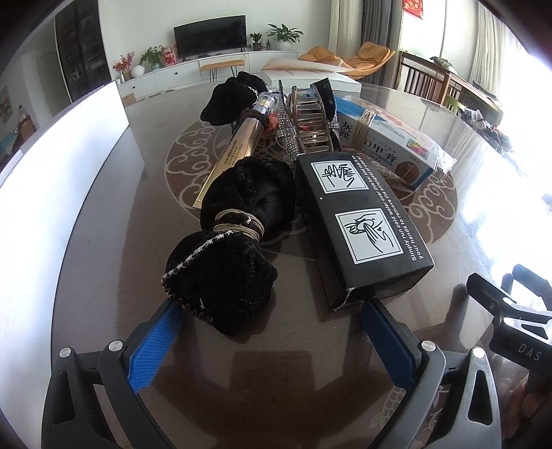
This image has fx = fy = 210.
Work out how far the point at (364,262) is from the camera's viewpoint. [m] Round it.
0.10 metres
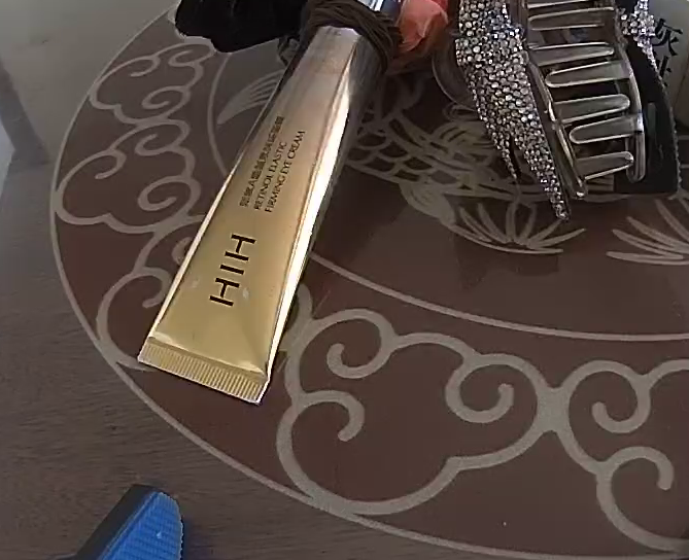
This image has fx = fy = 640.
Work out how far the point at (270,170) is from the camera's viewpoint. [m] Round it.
0.15 metres
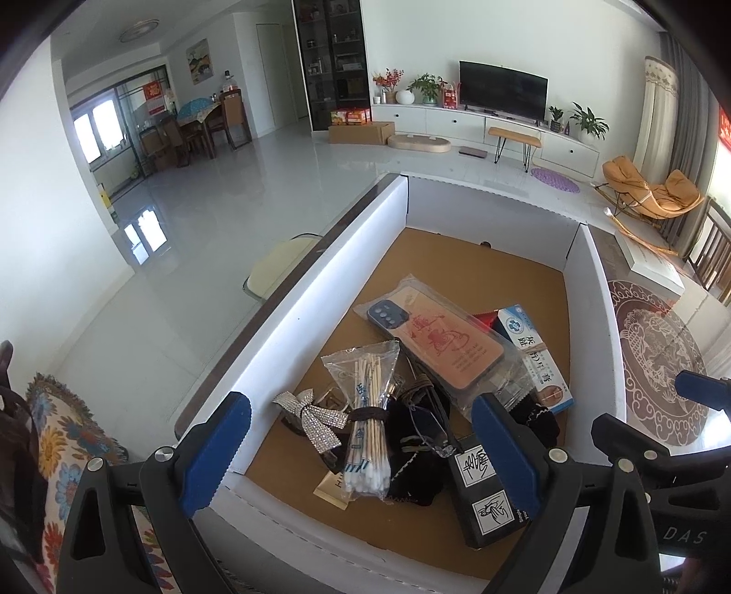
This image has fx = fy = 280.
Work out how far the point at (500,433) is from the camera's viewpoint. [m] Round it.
0.08 metres
